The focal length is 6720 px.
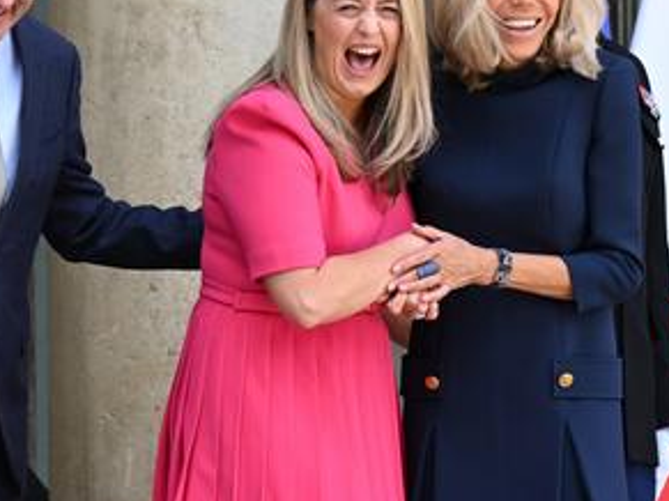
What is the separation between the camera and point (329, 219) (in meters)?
11.0

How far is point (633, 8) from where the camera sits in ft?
60.2

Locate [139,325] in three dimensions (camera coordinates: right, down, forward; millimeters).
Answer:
(-377, 144, 12964)

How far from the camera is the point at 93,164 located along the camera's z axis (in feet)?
42.9

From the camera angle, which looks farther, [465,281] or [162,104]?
[162,104]

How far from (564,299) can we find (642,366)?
2.24 feet

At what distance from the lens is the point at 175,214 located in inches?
489

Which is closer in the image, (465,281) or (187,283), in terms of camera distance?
(465,281)

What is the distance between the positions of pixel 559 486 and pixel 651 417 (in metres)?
0.60

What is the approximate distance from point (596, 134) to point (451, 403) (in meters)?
0.51

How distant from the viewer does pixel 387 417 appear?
36.4 feet

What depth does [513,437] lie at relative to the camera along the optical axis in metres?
11.3

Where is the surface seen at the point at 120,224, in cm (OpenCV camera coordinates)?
(-39, -5, 1228)

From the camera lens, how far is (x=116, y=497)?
42.5 feet

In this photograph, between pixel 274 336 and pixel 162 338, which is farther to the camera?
pixel 162 338

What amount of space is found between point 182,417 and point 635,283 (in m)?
0.80

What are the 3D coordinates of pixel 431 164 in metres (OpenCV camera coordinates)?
(0.16, -0.15, 11.35)

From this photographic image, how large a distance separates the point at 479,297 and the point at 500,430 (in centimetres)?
23

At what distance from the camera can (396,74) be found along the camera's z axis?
433 inches

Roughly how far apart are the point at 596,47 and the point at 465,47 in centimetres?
45

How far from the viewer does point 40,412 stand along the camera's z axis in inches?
745
